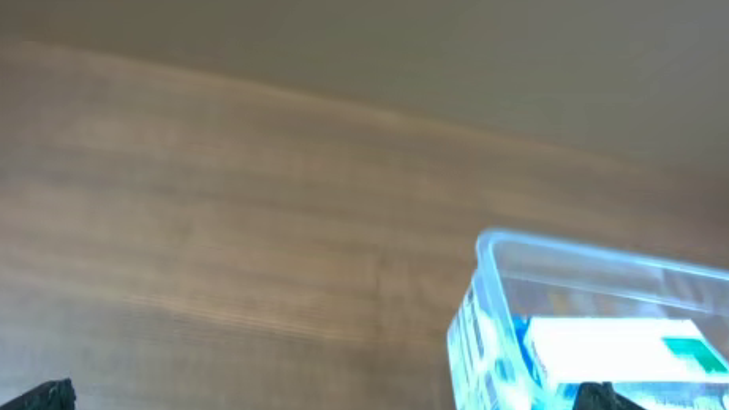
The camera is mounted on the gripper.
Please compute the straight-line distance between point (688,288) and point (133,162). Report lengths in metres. 0.47 m
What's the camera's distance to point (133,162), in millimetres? 470 mm
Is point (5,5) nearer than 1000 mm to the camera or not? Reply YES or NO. YES
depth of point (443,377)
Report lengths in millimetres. 369 mm
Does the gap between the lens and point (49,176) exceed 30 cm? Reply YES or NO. YES
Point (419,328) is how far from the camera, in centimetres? 40 cm
